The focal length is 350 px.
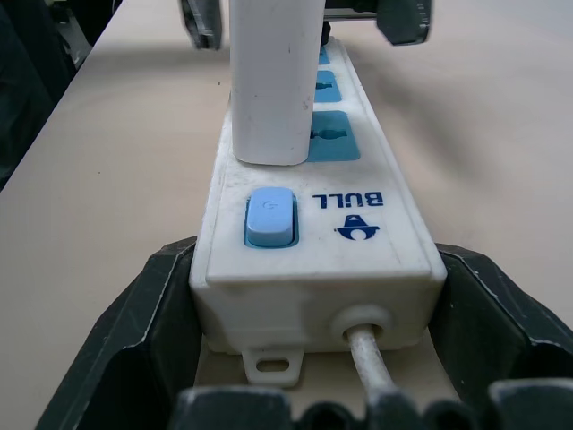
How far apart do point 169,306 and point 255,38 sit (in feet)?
0.196

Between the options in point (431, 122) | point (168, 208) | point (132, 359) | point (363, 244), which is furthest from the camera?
point (431, 122)

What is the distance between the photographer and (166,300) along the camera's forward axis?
0.063 m

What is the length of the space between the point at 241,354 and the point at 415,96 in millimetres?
168

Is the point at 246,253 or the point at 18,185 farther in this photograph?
the point at 18,185

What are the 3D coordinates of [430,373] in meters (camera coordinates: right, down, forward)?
(0.036, 0.039, 0.085)

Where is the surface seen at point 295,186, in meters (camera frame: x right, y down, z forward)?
(0.003, -0.007, 0.092)

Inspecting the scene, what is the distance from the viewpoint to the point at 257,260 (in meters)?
0.074

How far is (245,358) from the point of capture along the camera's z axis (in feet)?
0.280

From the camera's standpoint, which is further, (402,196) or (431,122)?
(431,122)

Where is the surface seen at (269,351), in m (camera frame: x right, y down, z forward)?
(-0.003, 0.033, 0.085)

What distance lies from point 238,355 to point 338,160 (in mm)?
59

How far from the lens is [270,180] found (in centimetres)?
9.3

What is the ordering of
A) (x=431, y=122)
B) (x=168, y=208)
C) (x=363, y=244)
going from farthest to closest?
(x=431, y=122)
(x=168, y=208)
(x=363, y=244)

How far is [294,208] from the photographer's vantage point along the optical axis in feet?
0.277

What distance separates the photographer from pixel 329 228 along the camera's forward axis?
0.081 meters

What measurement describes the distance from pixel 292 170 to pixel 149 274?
1.83 inches

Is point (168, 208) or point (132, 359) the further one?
point (168, 208)

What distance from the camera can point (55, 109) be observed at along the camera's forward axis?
7.67 inches

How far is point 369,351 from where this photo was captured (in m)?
0.073

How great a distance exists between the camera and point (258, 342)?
8.3 centimetres

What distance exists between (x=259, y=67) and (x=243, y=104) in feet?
0.035

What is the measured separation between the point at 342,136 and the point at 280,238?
0.051 meters
